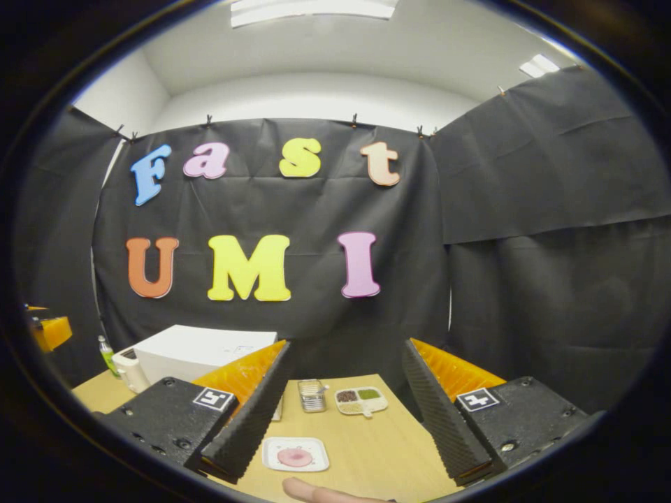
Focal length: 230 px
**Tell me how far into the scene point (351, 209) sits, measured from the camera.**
~37.9 inches.

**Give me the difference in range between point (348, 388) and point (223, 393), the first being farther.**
~24.7 inches.

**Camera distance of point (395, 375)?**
~35.7 inches.

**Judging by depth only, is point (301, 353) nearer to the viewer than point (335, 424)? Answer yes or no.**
No.

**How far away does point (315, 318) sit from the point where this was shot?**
~34.8 inches.

